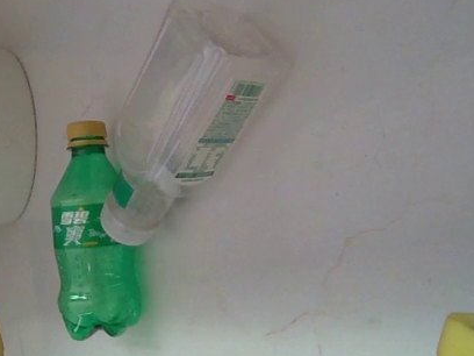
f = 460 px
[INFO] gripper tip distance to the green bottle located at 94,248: 0.25 m.
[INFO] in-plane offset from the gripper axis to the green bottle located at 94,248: Left: 0.09 m, down: 0.12 m.
